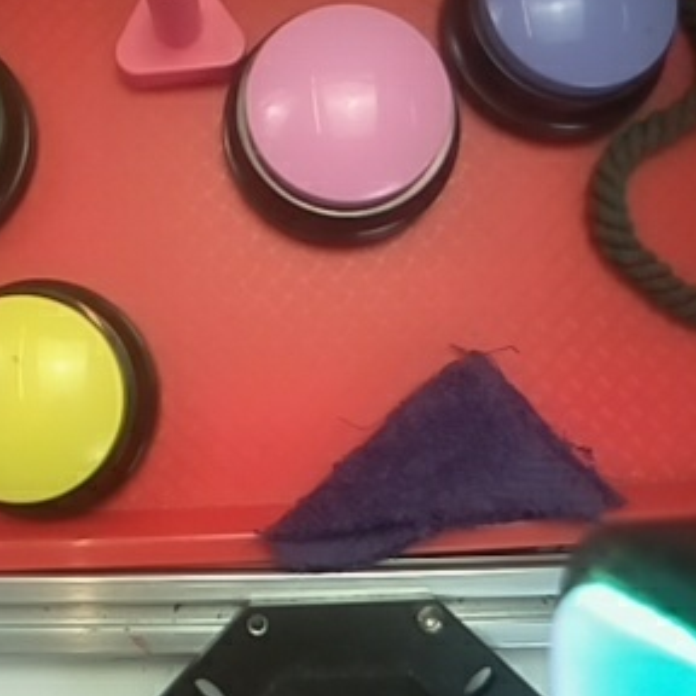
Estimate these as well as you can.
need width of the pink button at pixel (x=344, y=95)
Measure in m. ~0.072m
